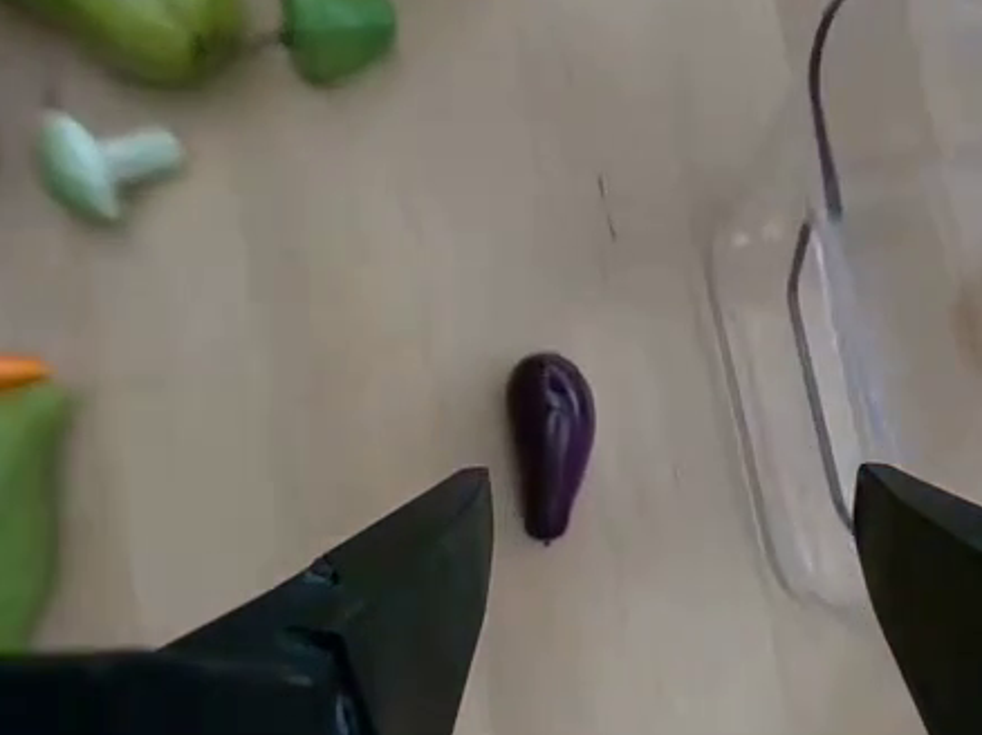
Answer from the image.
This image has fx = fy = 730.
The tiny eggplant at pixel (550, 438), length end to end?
about 54 mm

